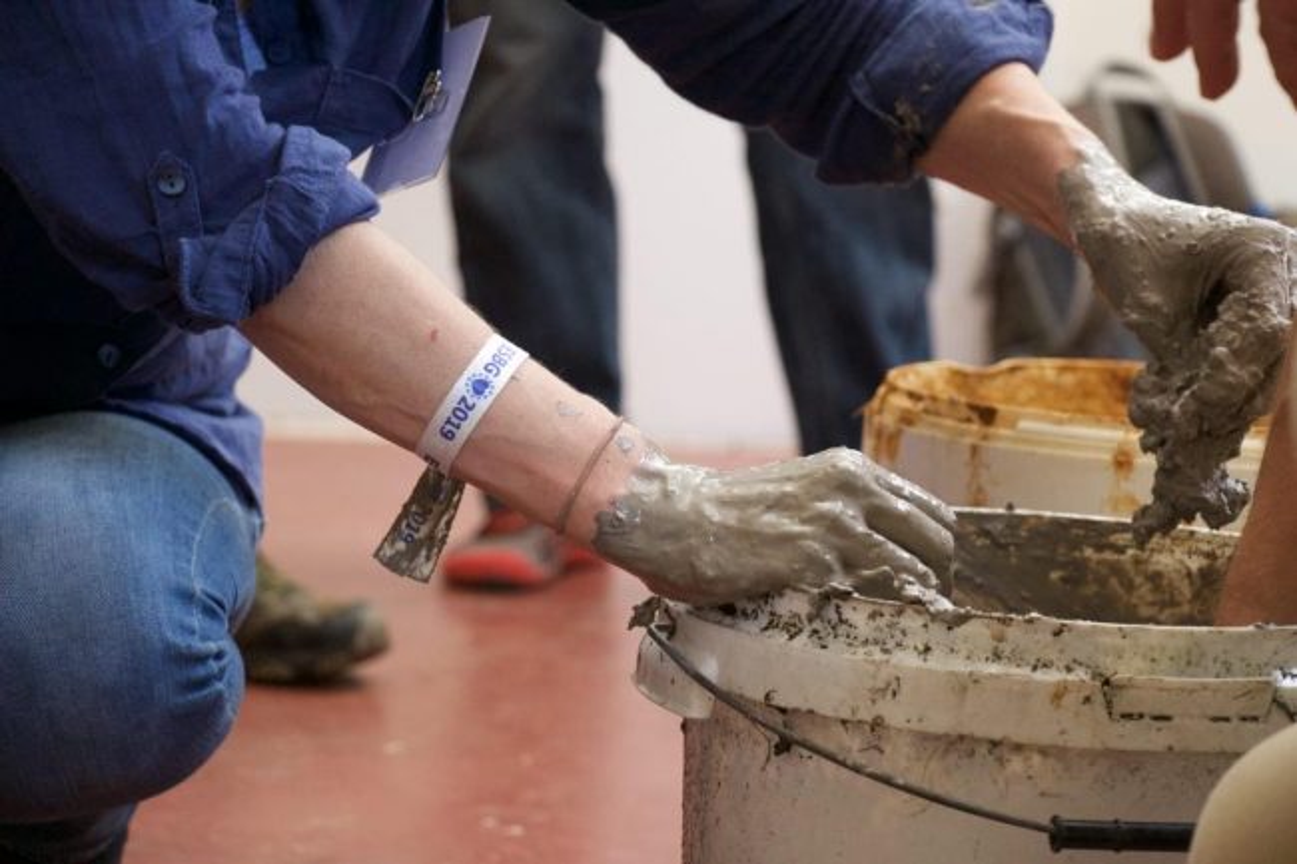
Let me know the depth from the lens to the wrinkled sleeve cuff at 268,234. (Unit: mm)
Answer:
1704
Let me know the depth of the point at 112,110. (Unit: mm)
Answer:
1708
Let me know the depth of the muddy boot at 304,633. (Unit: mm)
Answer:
2723
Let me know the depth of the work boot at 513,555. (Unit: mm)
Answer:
3169
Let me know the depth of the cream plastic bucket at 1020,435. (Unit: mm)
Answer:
2202
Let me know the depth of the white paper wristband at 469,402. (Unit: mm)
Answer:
1730
